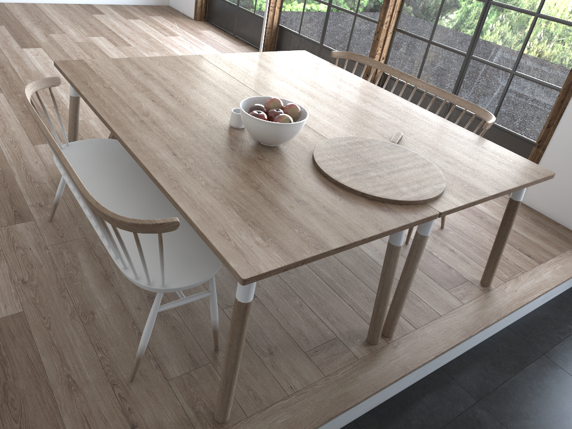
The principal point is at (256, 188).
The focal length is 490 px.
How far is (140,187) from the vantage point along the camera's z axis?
2345 millimetres

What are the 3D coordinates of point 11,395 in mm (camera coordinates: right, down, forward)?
(-915, 775, 1841)

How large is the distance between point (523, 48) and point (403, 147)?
6.62 feet

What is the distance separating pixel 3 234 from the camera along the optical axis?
2612 millimetres

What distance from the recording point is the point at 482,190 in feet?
7.17

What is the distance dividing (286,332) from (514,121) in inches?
107

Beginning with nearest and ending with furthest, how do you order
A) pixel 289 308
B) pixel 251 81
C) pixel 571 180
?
pixel 289 308 < pixel 251 81 < pixel 571 180

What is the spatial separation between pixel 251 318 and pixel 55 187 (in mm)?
1542

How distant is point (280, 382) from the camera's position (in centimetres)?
206

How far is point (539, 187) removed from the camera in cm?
367

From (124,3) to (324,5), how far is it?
12.1ft

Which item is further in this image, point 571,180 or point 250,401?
point 571,180

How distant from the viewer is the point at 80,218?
2833 millimetres

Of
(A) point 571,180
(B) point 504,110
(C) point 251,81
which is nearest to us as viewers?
(C) point 251,81

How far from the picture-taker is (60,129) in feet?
12.3

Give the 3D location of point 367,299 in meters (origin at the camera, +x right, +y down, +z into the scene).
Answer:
(0.58, 0.58, 2.59)

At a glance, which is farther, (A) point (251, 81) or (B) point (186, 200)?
(A) point (251, 81)

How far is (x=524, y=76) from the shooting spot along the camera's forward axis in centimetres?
375

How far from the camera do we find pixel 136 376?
199 cm

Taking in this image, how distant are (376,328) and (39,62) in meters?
4.25

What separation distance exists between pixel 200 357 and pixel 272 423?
41 centimetres

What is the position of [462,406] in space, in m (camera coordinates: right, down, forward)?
(0.94, 1.00, 2.26)

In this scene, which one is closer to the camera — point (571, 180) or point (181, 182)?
point (181, 182)
